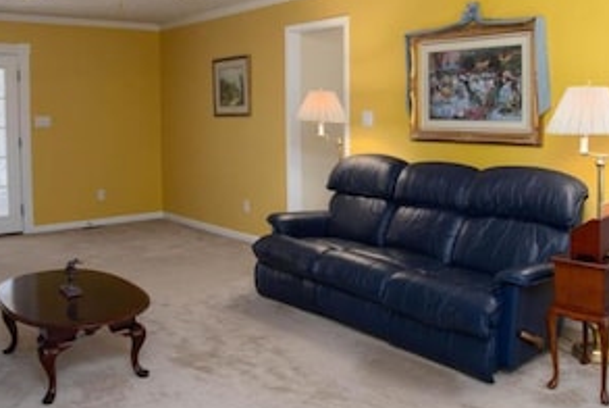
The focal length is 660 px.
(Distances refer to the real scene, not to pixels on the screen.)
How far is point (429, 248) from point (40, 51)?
528cm

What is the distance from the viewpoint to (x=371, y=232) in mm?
4608

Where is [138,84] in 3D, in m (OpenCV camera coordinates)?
(-2.03, -1.48, 8.06)

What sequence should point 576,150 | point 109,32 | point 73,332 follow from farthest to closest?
1. point 109,32
2. point 576,150
3. point 73,332

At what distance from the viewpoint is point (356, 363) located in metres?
3.63

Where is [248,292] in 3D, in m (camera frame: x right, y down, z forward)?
(-0.41, 0.64, 5.04)

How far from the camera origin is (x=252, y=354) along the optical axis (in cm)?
379

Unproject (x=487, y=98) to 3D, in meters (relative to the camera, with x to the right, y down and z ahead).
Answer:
(1.24, -0.71, 4.31)

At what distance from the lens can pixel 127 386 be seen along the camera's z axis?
3.42 meters

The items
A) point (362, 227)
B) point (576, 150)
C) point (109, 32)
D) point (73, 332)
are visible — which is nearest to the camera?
point (73, 332)

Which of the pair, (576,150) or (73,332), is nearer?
(73,332)

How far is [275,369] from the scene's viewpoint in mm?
3585

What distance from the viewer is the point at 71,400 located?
129 inches

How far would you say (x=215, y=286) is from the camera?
5235mm

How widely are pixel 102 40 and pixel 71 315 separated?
513cm

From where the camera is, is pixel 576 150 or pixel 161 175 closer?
pixel 576 150

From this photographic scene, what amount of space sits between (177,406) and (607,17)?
3.11 meters

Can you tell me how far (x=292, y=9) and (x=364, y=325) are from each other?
3226 millimetres

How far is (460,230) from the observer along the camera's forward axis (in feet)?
13.3

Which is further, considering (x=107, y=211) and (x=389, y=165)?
(x=107, y=211)

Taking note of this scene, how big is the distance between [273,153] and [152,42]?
9.01 feet

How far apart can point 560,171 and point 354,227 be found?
1494mm

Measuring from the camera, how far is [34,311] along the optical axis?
344cm
